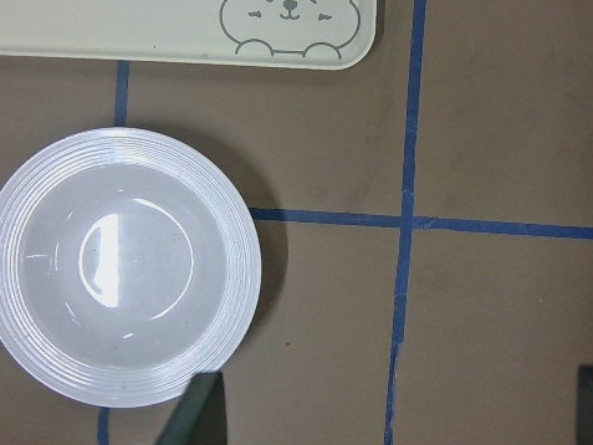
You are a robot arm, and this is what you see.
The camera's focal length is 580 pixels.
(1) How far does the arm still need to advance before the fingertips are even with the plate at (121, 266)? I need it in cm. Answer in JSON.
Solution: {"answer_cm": 31.5}
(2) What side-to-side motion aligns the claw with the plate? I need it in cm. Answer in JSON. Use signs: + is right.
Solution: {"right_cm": -20.7}
